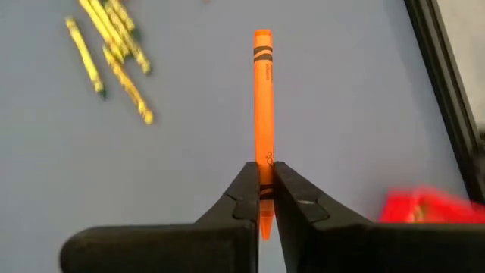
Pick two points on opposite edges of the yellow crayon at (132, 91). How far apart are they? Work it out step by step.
Actual span ≈ 9.7 cm
Edge pixels: (103, 45), (152, 122)
Span in the image = √((152 - 103)² + (122 - 45)²) = 91 px
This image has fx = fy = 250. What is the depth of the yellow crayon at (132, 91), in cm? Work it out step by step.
Distance = focal length × actual span / span in the image = 250 × 9.7 / 91 = 26.6 cm
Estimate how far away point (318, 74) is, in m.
0.286
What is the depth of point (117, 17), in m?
0.258
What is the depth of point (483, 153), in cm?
28.6
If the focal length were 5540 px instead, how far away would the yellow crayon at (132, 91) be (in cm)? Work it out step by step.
Distance = focal length × actual span / span in the image = 5540 × 9.7 / 91 = 590.5 cm
